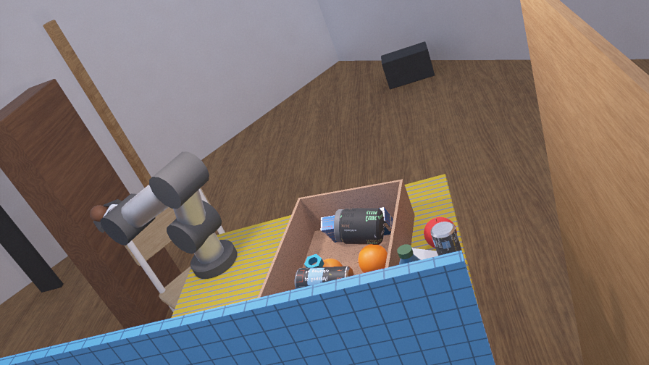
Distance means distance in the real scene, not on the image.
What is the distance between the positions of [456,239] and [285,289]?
43.8cm

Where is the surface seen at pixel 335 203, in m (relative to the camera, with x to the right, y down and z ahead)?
(0.029, 0.057, 1.505)

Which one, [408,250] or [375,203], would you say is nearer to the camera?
[408,250]

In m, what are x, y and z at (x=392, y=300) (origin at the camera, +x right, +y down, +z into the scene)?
(0.088, 0.152, 0.707)

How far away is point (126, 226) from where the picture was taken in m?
1.557

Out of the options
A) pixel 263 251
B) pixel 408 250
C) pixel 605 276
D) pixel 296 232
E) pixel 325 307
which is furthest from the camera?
pixel 263 251

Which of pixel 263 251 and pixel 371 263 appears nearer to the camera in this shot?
pixel 371 263

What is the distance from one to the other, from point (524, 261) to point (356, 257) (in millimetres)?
1372

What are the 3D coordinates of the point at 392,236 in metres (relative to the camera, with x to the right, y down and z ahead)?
(0.155, 0.122, 1.241)

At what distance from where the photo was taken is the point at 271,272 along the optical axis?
129.9 centimetres

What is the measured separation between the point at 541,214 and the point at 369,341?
221.4 cm

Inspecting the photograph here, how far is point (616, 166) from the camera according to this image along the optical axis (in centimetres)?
92.2

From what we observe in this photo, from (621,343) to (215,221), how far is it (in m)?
1.065

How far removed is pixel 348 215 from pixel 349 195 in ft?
0.620

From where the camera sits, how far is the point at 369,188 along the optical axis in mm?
1453

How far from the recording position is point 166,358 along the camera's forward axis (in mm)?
794

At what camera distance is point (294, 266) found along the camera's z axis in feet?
4.644

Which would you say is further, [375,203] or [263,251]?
[263,251]

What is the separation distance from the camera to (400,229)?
1.308 meters

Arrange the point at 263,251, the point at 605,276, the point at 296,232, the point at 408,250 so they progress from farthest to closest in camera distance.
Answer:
the point at 263,251, the point at 296,232, the point at 605,276, the point at 408,250

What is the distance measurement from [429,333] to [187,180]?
0.851 m

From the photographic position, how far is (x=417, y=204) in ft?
4.975

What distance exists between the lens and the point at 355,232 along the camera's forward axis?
128.3cm
